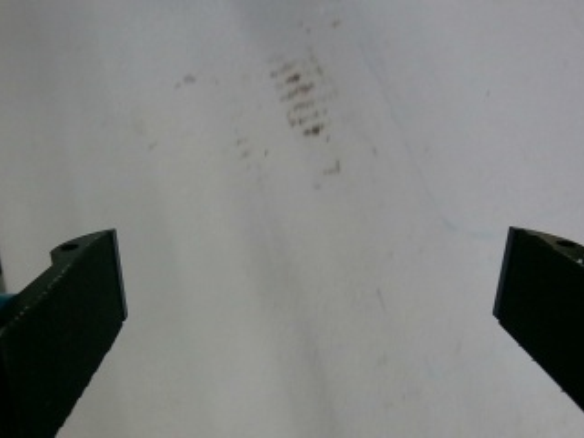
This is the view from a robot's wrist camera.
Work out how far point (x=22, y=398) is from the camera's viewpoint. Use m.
0.06
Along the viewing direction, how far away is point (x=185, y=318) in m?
0.26
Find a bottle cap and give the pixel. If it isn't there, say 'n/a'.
n/a
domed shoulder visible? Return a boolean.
False
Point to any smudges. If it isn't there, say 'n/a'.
(x=303, y=104)
